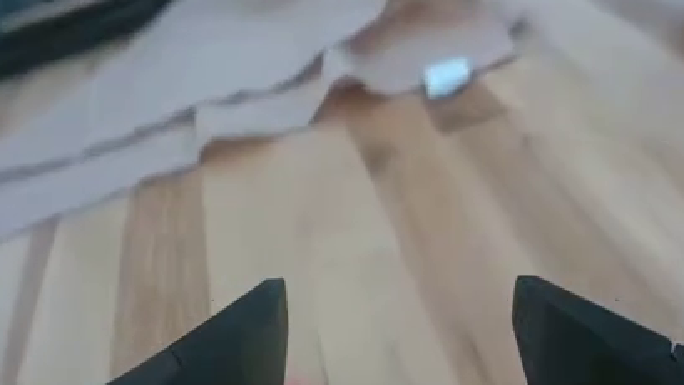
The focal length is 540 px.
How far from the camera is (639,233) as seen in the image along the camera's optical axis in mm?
209

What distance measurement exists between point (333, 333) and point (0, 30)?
517 mm

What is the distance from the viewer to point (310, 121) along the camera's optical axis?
32.0cm

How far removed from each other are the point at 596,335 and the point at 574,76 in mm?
247

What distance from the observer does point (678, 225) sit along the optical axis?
20.8cm

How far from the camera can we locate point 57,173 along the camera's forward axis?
0.346 m

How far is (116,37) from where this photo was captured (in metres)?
0.498

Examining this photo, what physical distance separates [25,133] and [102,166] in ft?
0.288

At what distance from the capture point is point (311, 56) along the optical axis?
0.353 metres

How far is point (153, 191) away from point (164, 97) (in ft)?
0.298

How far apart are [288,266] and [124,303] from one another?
0.264 ft

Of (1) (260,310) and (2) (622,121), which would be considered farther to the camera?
(2) (622,121)

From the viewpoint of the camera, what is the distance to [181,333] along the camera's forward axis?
23.2 cm

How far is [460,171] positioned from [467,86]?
0.071m

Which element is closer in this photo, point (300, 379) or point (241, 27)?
point (300, 379)

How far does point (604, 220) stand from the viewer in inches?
8.59

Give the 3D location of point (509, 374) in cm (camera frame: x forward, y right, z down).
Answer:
(18.2, 5.7, 6.2)

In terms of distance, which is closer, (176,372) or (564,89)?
(176,372)

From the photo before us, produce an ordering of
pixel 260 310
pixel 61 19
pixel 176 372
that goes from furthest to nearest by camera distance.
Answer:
pixel 61 19
pixel 260 310
pixel 176 372

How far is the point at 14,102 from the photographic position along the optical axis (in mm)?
457

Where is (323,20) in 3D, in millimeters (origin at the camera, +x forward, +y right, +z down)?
(384, -13, -121)

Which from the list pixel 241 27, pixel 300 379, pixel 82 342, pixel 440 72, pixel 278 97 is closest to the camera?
pixel 300 379

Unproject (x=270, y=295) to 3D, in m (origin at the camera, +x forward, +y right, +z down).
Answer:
(0.096, -0.013, 0.018)
